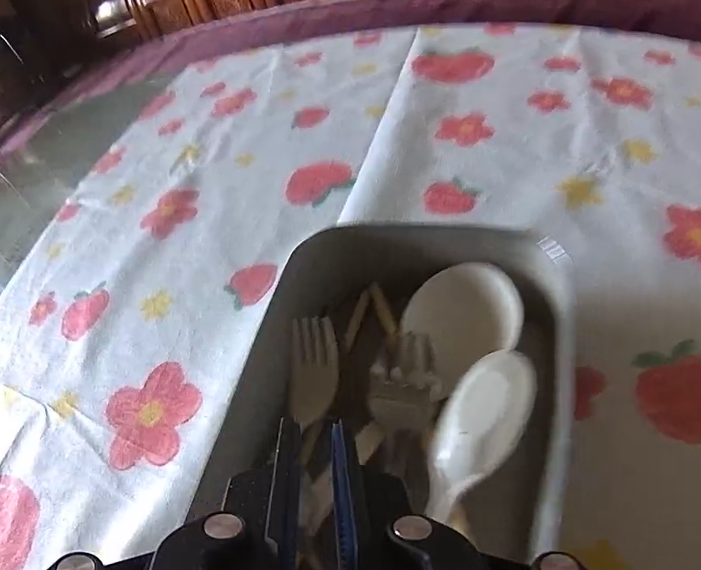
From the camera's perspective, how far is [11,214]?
1.617ft

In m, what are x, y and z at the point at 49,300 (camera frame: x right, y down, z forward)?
(-0.254, 0.009, 0.342)

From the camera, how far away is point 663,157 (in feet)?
0.902

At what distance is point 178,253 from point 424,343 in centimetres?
20.6

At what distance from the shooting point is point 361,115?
1.266 feet

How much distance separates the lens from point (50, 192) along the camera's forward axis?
48.7 centimetres

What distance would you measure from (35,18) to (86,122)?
1.354 m

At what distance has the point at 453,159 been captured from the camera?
1.041 ft

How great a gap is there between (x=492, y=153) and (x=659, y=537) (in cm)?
25.9

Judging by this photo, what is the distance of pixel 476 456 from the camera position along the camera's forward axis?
157mm

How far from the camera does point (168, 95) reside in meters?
0.559

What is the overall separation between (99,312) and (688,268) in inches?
15.28

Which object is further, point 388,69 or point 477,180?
point 388,69

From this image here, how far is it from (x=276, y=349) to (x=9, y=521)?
0.723 feet

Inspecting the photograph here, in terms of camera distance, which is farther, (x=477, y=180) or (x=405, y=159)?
(x=405, y=159)

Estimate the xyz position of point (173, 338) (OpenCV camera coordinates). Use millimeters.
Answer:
(-109, 32, 277)

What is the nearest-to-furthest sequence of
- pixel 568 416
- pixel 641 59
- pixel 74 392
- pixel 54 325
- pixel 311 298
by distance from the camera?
pixel 568 416
pixel 311 298
pixel 74 392
pixel 54 325
pixel 641 59

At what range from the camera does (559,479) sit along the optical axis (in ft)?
0.421

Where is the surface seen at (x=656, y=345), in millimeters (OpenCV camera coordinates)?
(153, 27, 197)

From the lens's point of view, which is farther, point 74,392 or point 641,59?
point 641,59

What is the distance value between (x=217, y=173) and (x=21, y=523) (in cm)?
31.1

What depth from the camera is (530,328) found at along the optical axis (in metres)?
0.215

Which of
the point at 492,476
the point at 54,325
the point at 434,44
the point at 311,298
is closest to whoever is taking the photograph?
the point at 492,476
